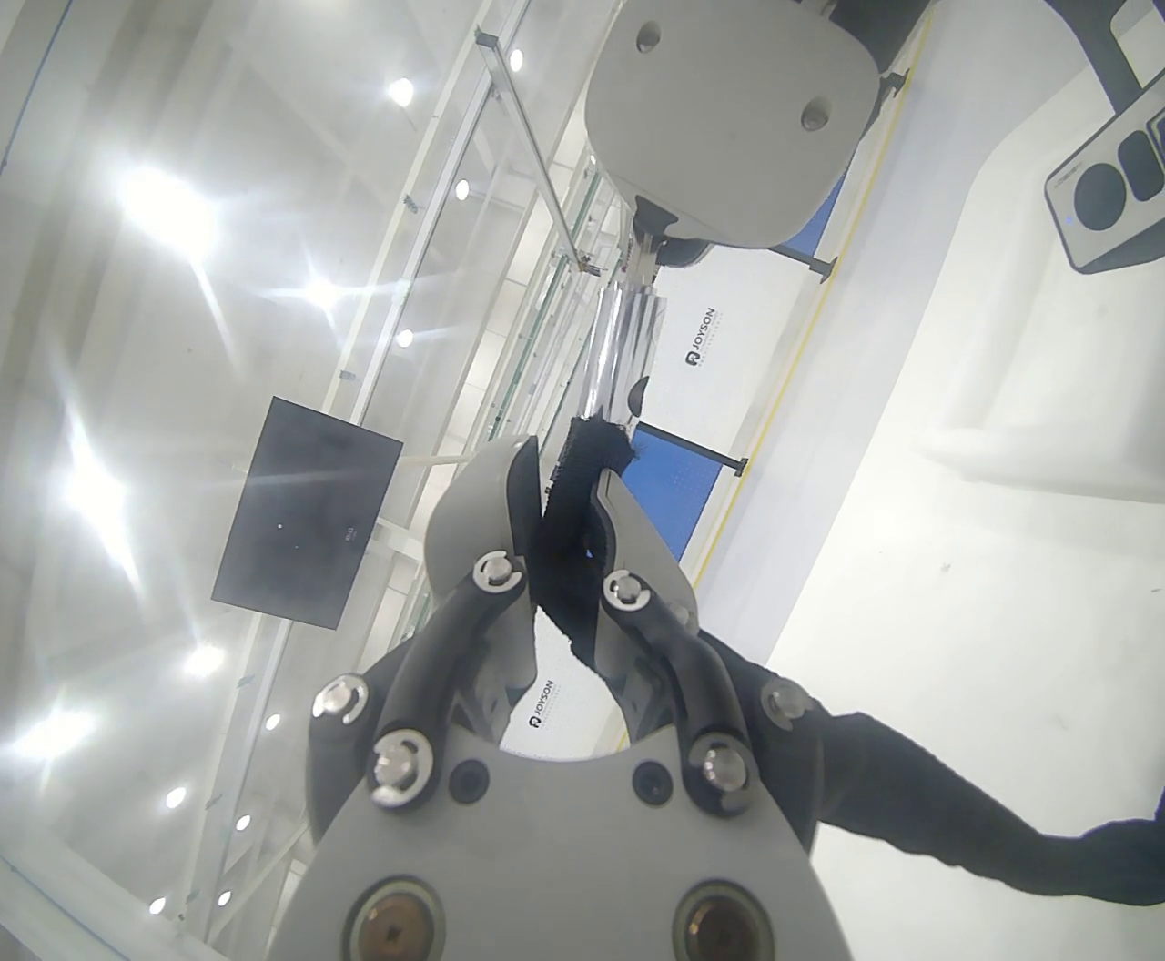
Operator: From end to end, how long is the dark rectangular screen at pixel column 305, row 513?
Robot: 149 cm.
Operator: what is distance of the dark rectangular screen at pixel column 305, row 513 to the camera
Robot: 306 cm.
